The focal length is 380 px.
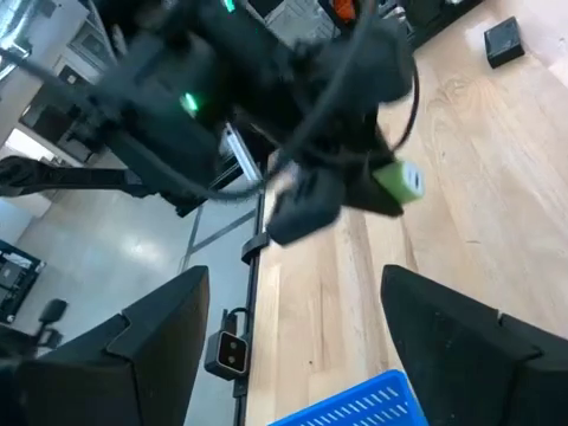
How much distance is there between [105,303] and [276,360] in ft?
10.237

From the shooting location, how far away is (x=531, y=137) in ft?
1.282

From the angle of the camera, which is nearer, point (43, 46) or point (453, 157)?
point (453, 157)

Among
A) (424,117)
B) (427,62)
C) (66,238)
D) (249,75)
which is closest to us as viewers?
(249,75)

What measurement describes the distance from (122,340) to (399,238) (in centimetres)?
40.0

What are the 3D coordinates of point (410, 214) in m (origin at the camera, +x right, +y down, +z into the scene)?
(0.140, 0.002, 0.440)

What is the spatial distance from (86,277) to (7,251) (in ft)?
3.301

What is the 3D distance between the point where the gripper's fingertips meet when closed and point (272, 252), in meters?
0.473

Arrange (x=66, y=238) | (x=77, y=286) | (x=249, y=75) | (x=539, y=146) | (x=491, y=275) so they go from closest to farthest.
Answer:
(x=249, y=75) → (x=491, y=275) → (x=539, y=146) → (x=77, y=286) → (x=66, y=238)

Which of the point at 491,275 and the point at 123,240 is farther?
the point at 123,240

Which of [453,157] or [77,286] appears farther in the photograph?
[77,286]

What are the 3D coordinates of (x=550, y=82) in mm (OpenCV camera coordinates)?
(274, -135, 413)

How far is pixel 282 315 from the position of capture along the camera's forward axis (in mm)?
487

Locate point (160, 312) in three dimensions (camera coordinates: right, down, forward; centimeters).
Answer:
(-2.4, 2.0, 7.3)

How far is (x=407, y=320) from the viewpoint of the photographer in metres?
0.092

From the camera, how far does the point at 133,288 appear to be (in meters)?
2.964

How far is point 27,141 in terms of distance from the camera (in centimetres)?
426.8

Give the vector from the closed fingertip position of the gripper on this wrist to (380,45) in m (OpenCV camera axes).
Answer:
(0.051, -0.114, 0.111)

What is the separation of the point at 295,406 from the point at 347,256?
0.582 feet

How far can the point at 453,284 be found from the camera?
35.6 cm

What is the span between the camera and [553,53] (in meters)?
0.432

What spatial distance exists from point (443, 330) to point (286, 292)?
43.7cm

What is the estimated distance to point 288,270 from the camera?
0.531 m

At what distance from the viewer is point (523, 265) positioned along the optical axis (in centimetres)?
32.5

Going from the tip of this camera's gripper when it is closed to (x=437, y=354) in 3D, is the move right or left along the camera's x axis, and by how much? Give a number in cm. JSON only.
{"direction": "right", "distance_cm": 2.9}

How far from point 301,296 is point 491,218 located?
229mm

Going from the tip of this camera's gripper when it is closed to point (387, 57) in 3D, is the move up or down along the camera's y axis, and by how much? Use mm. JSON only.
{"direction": "up", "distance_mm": 108}
